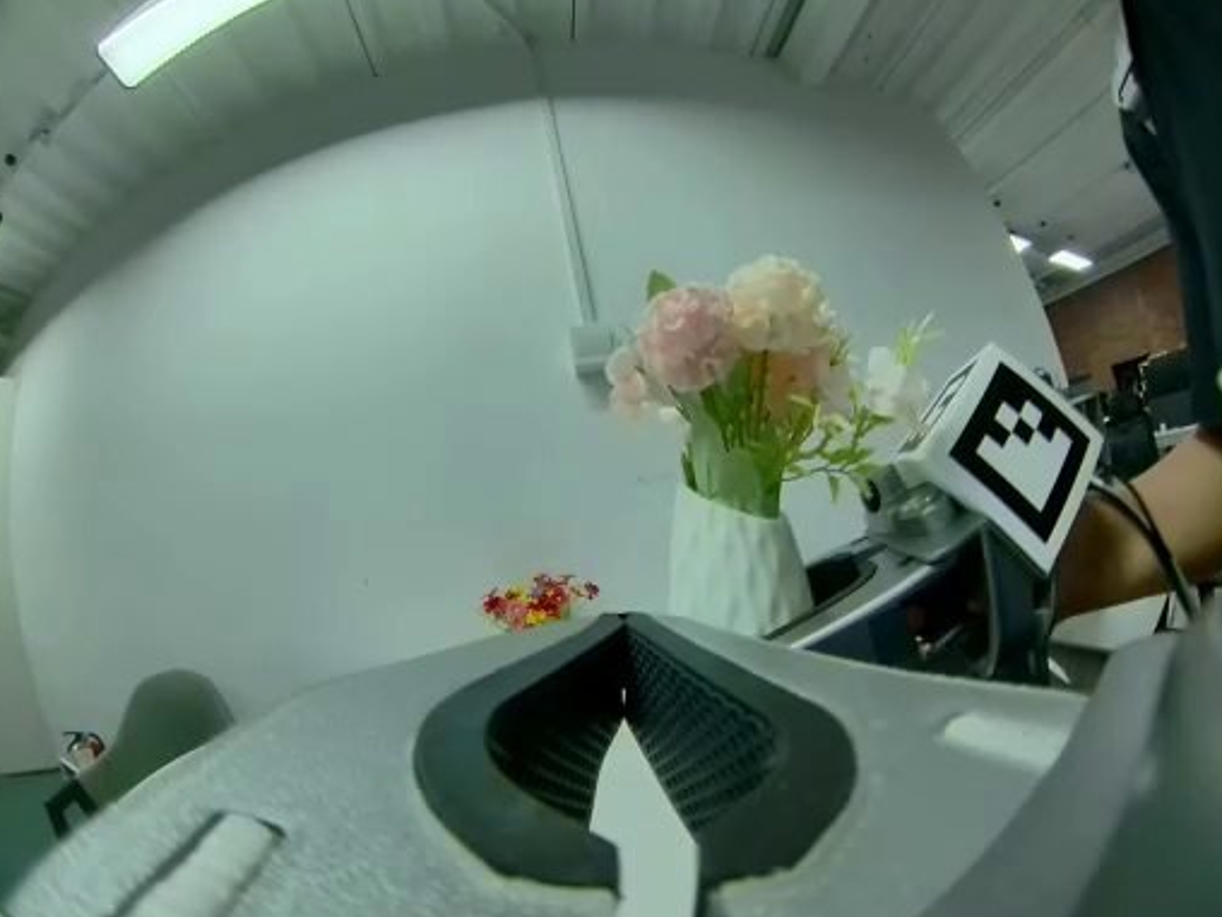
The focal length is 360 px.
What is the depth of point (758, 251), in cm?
82.5
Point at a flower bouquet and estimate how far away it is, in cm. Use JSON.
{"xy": [549, 598], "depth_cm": 53.2}
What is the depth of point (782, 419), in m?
0.149
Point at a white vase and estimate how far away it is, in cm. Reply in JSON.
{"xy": [737, 569], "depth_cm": 14.9}
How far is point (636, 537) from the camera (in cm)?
66.6
